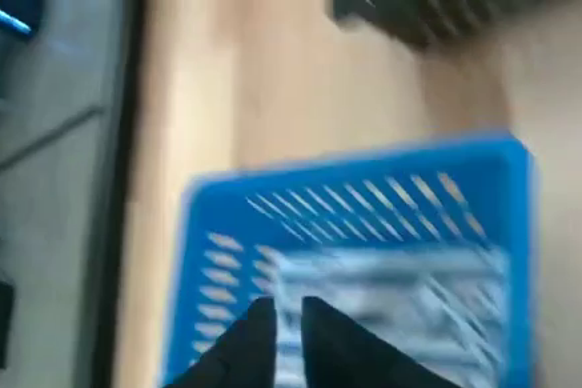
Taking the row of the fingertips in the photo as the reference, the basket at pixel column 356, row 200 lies above it.
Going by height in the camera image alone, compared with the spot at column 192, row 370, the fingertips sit higher.
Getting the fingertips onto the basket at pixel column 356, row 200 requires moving 2.3 cm to the right, 2.2 cm up and 3.6 cm forward.
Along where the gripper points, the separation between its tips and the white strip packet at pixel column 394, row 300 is 4.1 cm.
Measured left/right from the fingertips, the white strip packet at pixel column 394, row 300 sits 4.1 cm to the right.
